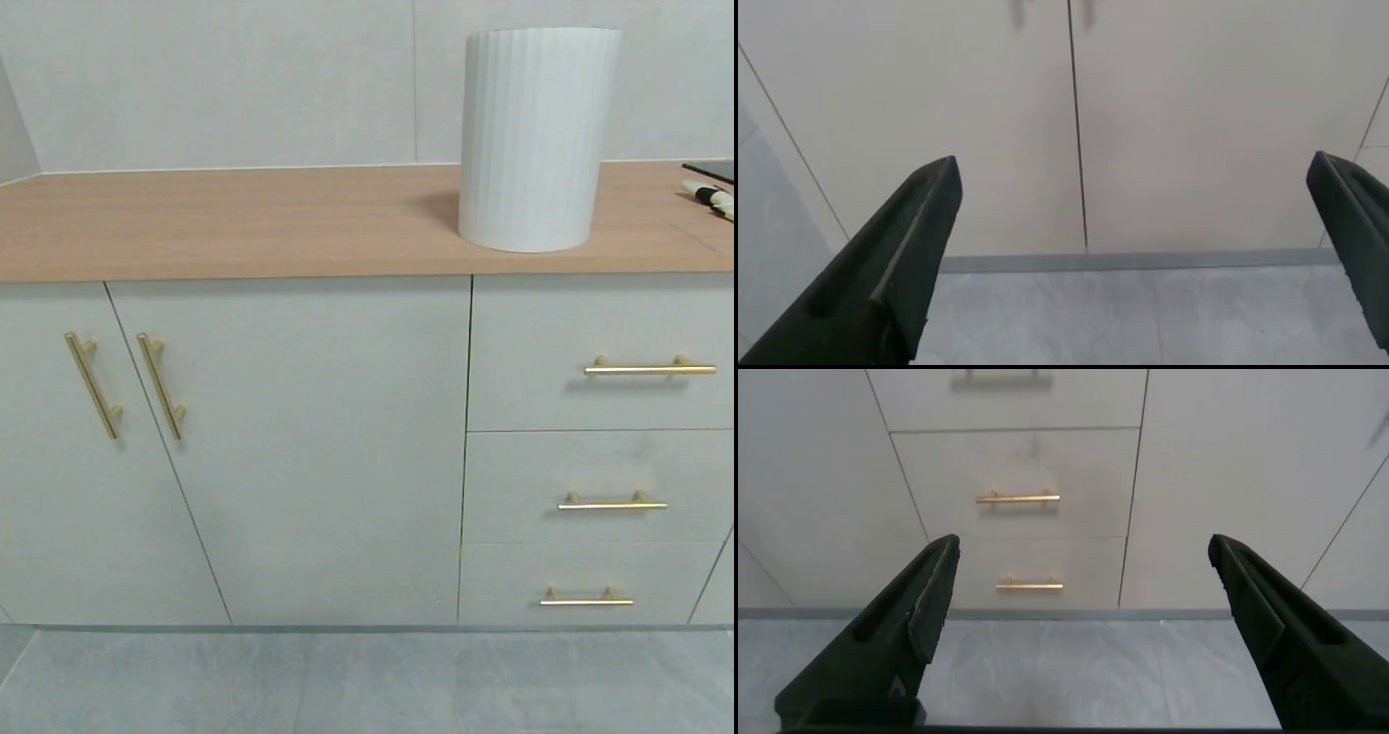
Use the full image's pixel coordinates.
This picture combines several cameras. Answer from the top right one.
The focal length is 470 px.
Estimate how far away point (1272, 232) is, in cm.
83.3
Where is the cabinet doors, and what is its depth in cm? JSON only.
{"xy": [1222, 71], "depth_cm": 60.5}
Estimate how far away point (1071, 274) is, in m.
0.95
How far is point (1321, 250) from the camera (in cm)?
92.3
